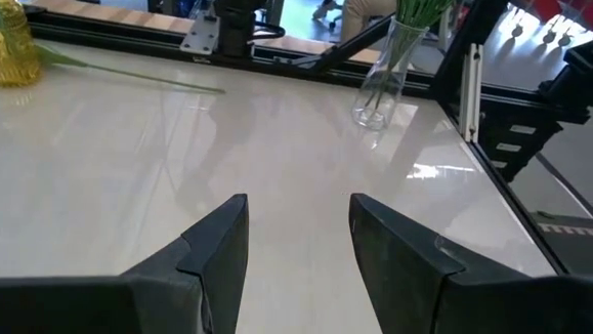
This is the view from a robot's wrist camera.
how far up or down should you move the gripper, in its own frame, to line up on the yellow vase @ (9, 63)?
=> About 2.3 cm up.
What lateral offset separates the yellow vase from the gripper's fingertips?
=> Probably 31.5 cm to the left.
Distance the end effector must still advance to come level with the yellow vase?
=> 30.0 cm from the fingertips.
